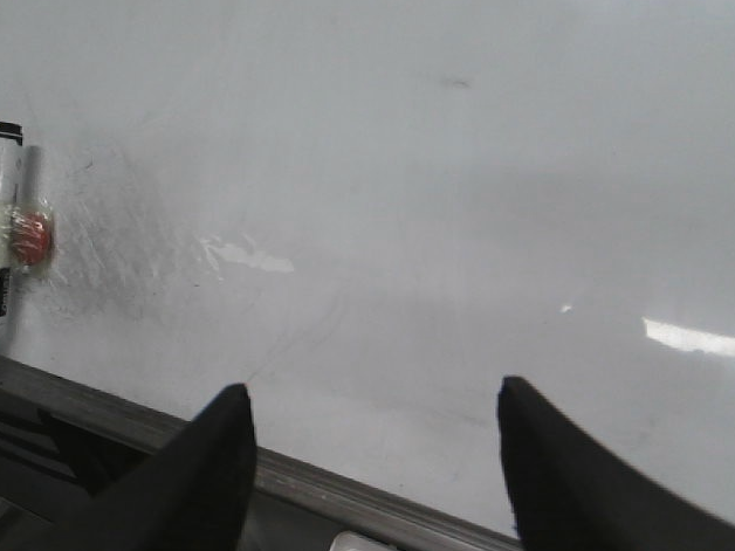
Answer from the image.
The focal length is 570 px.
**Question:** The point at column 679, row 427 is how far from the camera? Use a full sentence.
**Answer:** From where the picture was taken, the point at column 679, row 427 is about 8 in away.

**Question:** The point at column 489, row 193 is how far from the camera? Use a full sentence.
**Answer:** From where the picture was taken, the point at column 489, row 193 is about 9 in away.

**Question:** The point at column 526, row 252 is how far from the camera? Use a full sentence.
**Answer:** From where the picture was taken, the point at column 526, row 252 is about 9 in away.

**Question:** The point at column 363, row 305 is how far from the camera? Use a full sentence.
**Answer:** From where the picture was taken, the point at column 363, row 305 is about 10 in away.

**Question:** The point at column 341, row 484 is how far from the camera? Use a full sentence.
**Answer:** From where the picture was taken, the point at column 341, row 484 is about 10 in away.

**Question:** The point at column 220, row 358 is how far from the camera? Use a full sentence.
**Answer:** From where the picture was taken, the point at column 220, row 358 is about 11 in away.

